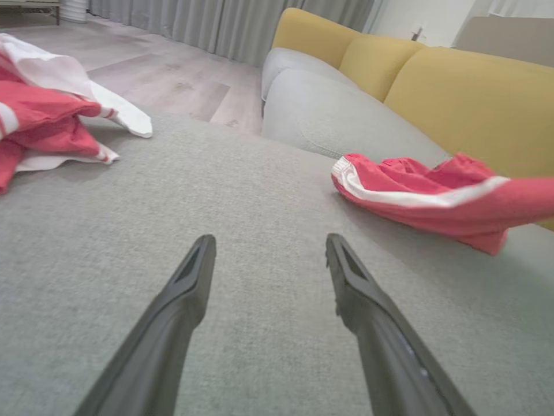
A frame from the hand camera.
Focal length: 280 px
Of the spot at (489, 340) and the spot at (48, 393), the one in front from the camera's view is the spot at (48, 393).
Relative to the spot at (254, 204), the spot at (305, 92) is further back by 0.728 metres.
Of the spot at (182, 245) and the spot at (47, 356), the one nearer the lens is the spot at (47, 356).
